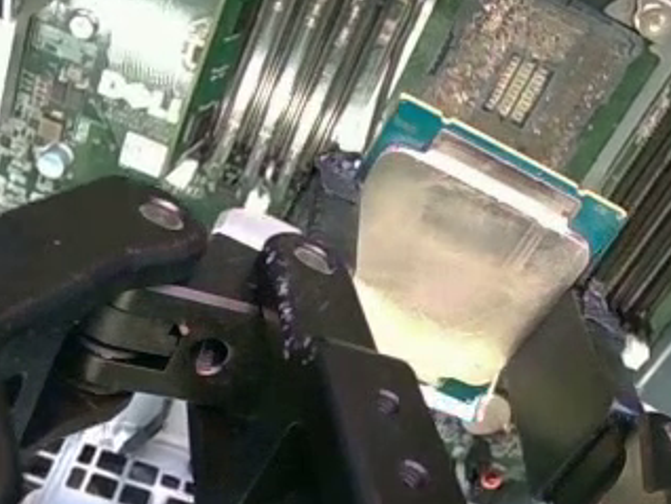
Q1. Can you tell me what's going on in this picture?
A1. A black robotic gripper is holding a computer processor over a green circuit board.

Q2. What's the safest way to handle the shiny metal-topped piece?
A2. Hold it by its edges and avoid touching the contacts underneath.

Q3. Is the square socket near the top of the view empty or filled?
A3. It looks empty.

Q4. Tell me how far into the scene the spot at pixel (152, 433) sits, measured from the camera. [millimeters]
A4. ~342 mm.

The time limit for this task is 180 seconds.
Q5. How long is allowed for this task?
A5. 180 seconds

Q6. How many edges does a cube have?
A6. Twelve edges

